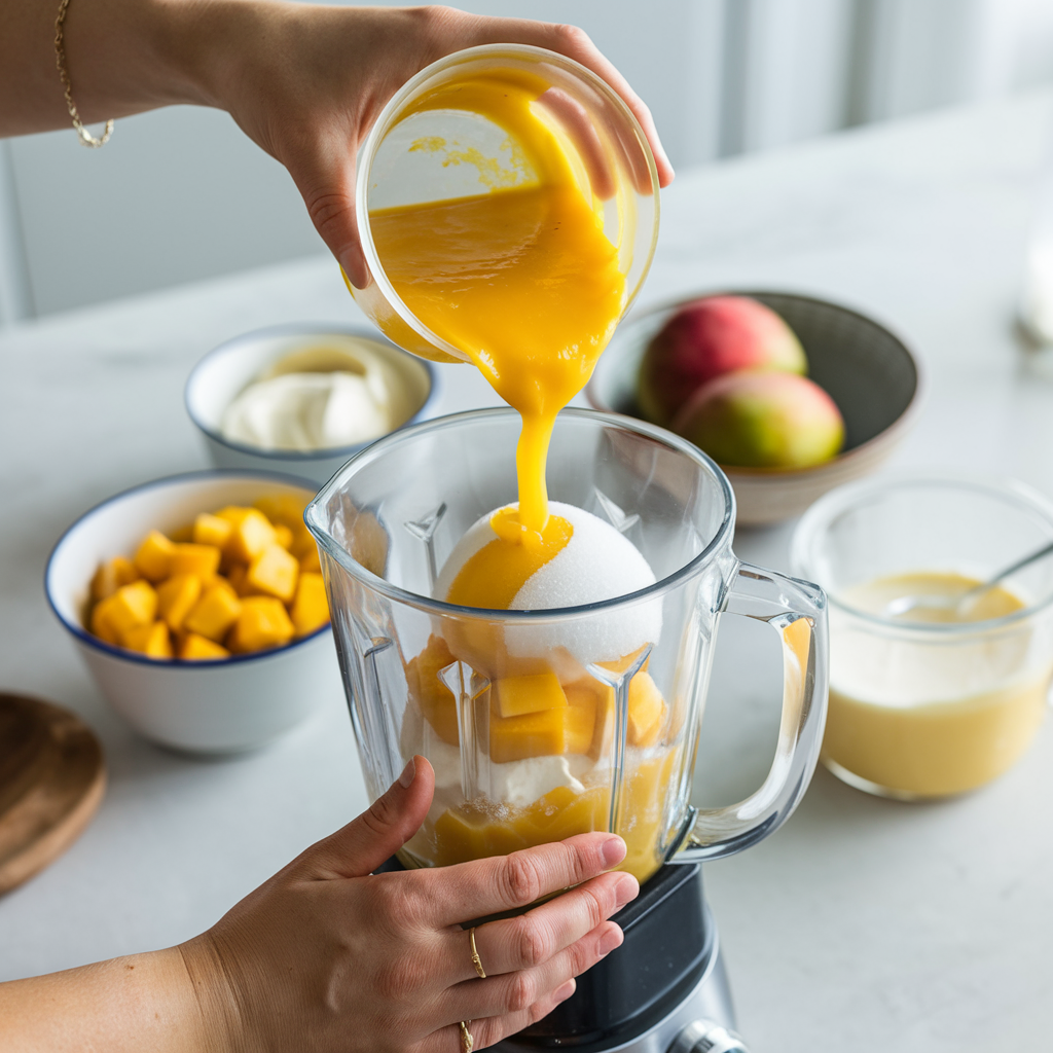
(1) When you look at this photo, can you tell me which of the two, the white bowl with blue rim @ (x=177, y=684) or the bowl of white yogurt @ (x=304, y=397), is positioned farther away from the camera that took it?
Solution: bowl of white yogurt
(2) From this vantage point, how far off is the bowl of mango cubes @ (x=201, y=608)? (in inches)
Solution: 30.9
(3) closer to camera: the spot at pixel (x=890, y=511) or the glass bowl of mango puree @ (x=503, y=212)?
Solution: glass bowl of mango puree @ (x=503, y=212)
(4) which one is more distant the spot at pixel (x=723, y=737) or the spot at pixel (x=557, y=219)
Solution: spot at pixel (x=723, y=737)
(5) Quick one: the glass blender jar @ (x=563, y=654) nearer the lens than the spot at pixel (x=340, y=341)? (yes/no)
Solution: Yes.
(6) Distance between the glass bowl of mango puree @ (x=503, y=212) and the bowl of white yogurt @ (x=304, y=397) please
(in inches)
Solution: 13.3
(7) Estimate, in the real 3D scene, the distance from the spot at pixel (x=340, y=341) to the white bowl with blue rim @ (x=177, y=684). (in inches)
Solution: 12.1
